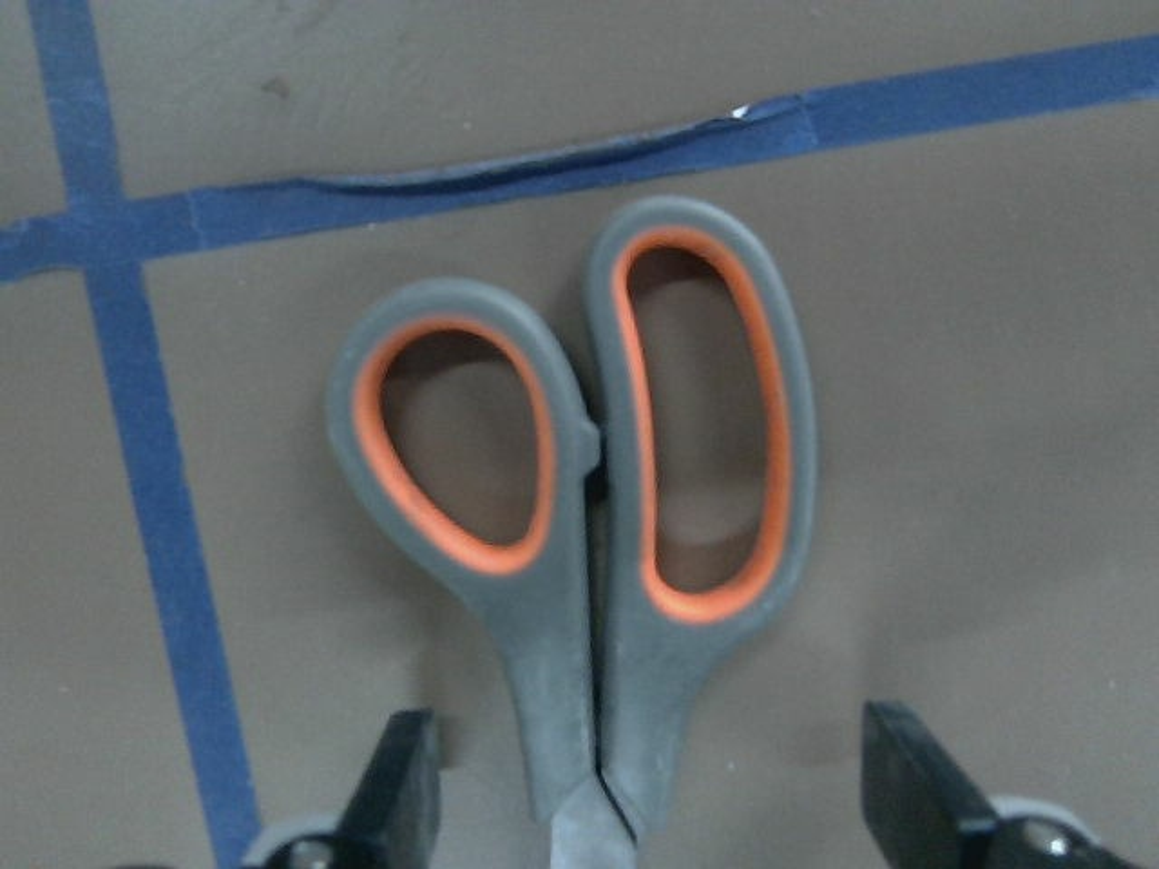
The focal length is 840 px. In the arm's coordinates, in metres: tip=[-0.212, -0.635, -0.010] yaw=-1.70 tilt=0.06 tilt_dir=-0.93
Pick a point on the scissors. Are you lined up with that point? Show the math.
Scissors: pixel (634, 643)
Where the gripper would land: (645, 740)
Offset right in the image ≈ -0.004 m
Offset up in the image ≈ 0.024 m
Image right, in the arm's axes = (cos(yaw), sin(yaw)) = (cos(-1.70), sin(-1.70)) = (-0.129, -0.992)
Image up, in the arm's axes = (-sin(yaw), cos(yaw)) = (0.992, -0.129)
Move = offset right × image right + offset up × image up = -0.004 × (-0.129, -0.992) + 0.024 × (0.992, -0.129) = (0.024, 0.001) m
New position = tip + move = (-0.212, -0.635) + (0.024, 0.001) = (-0.188, -0.634) m
Length of the move = √(0.024² + 0.001²) = 0.024 m
Lined up (within 0.02 m)? 0.024 ≥ 0.02, so no
